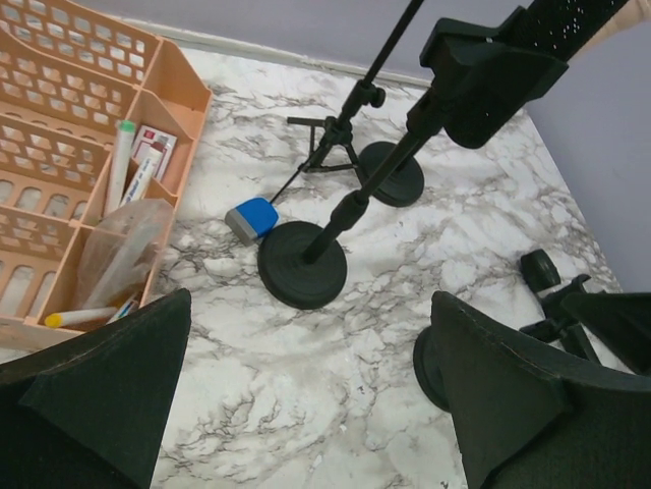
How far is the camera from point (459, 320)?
0.12 m

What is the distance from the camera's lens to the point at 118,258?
0.29m

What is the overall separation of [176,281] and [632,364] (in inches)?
15.45

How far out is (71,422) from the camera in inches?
3.14

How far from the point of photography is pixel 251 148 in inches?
20.76

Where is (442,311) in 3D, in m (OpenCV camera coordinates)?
(0.038, 0.021, 0.133)

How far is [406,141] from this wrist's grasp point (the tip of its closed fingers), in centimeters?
18.2

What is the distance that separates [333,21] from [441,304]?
2.031ft

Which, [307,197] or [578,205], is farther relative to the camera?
[578,205]

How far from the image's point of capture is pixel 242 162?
0.51m

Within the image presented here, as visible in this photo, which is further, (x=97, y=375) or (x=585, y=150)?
(x=585, y=150)

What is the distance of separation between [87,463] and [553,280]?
0.65m

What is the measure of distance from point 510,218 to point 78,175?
63.7cm

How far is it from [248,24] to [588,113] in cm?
69.0

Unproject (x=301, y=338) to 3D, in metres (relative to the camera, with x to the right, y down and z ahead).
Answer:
(-0.030, 0.098, 0.440)

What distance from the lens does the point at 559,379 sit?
0.223 ft

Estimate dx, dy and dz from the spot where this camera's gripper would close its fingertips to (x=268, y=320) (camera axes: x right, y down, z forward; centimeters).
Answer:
(-5.9, 5.8, 28.4)

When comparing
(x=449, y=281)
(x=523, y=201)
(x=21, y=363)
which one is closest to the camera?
(x=21, y=363)

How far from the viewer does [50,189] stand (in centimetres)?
39.5

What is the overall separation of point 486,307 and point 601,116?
51.7cm

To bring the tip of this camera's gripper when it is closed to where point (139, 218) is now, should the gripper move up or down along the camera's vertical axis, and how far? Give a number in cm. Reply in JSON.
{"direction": "up", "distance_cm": 4.1}

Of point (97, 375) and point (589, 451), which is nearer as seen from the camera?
point (589, 451)

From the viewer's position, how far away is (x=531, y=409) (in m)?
0.08

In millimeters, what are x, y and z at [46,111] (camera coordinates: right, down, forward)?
(-302, -147, 421)

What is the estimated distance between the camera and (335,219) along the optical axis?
379 mm

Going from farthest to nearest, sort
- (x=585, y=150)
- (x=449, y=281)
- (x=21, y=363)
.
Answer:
(x=585, y=150)
(x=449, y=281)
(x=21, y=363)

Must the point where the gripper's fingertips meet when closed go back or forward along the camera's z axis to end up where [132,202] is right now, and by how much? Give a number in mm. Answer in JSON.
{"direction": "forward", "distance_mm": 135}
